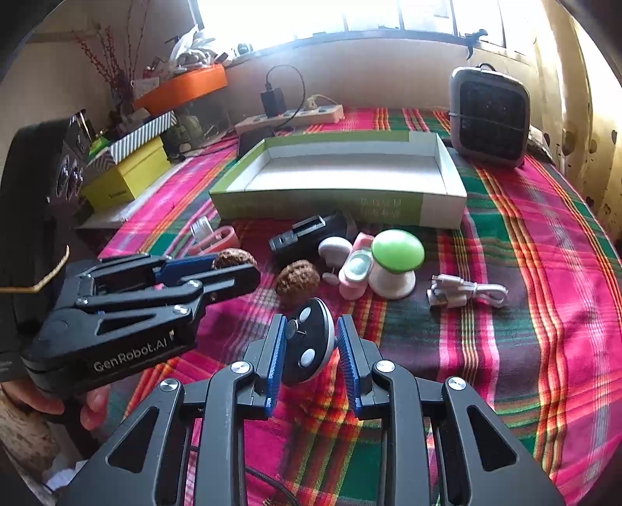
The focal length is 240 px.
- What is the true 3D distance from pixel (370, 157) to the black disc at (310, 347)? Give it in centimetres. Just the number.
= 25.9
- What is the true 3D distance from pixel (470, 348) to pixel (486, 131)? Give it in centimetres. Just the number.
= 27.2
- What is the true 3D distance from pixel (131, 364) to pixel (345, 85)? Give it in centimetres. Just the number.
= 67.0
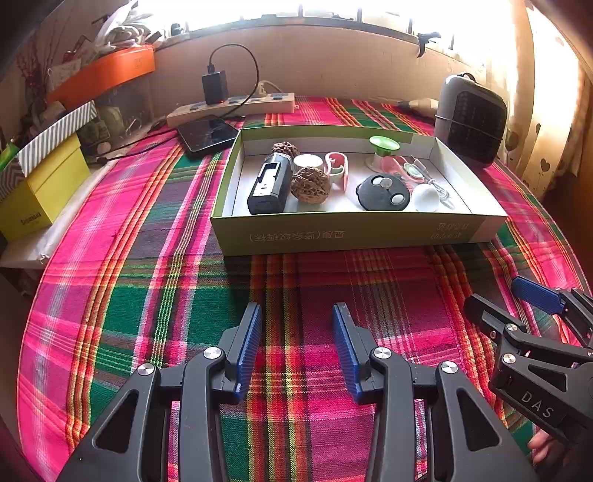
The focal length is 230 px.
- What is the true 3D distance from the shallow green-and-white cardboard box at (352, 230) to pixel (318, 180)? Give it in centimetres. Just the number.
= 5.4
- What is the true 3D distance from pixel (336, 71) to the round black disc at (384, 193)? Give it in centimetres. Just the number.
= 46.3
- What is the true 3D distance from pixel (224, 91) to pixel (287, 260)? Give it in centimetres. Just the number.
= 39.8
